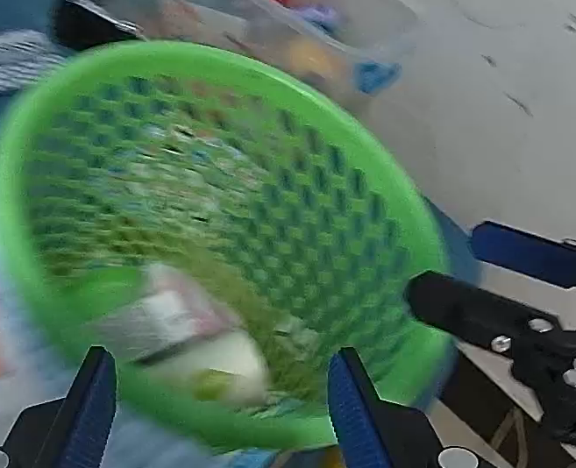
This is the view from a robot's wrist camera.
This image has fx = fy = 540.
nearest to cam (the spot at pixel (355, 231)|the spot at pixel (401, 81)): spot at pixel (355, 231)
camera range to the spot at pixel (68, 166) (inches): 13
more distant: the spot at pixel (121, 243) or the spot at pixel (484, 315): spot at pixel (121, 243)
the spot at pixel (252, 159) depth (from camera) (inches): 16
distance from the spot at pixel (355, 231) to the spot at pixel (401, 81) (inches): 23
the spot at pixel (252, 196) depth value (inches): 17
